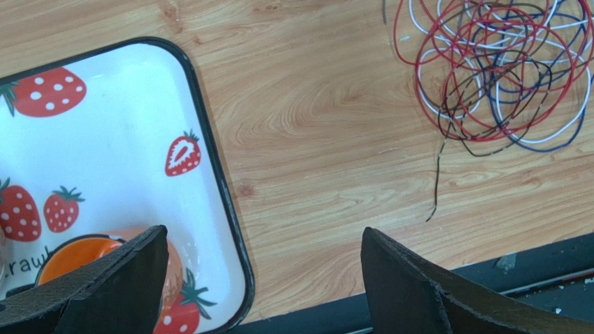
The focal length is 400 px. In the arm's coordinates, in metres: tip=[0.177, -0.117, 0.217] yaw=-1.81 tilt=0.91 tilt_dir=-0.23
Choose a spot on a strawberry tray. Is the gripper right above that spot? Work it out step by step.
Strawberry tray: at (218, 179)
Spot straight below the gripper: (268, 217)
Gap right in the image ≈ -0.043 m
Gap up in the image ≈ 0.033 m
Image right, in the arm's axes = (cos(yaw), sin(yaw)) = (cos(-1.81), sin(-1.81)) = (-0.237, -0.972)
Image up, in the arm's axes = (-sin(yaw), cos(yaw)) = (0.972, -0.237)
Move = gap right * image right + gap up * image up = -0.043 * (-0.237, -0.972) + 0.033 * (0.972, -0.237) = (0.042, 0.034) m
New position = tip + move = (0.177, -0.117) + (0.042, 0.034) = (0.219, -0.083) m
Length of the move = sqrt(0.042^2 + 0.034^2) = 0.054 m
Lined up (within 0.02 m)? 0.054 >= 0.02, so no
